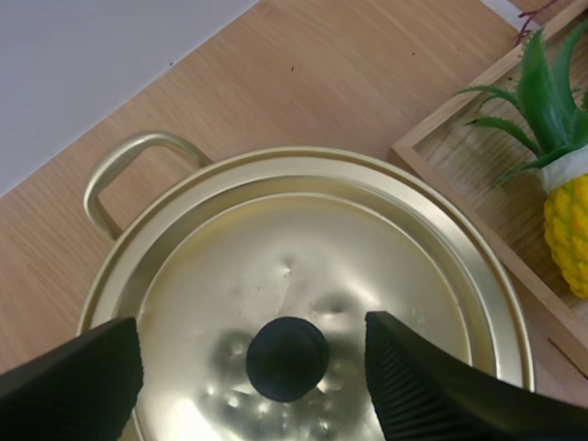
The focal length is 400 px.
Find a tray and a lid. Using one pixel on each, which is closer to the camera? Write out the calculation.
Tray: pixel (447, 152), depth ≈ 22.9 cm
Lid: pixel (310, 237), depth ≈ 16.1 cm
Depths: 16.1 < 22.9
Closer to the camera: lid
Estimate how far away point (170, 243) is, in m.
0.165
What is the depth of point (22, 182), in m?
0.260
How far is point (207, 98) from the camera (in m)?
0.262
